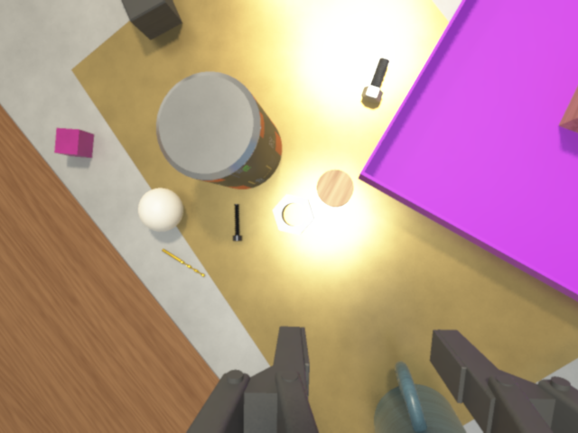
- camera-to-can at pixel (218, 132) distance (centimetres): 27.3
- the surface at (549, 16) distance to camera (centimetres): 34.7
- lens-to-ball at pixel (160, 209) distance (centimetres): 35.4
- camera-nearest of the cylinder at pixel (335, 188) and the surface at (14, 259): cylinder at pixel (335, 188)
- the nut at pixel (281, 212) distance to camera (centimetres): 36.2
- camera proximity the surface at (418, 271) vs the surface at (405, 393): surface at (405, 393)
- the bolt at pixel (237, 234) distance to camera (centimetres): 37.7
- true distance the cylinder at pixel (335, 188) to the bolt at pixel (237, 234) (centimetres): 10.3
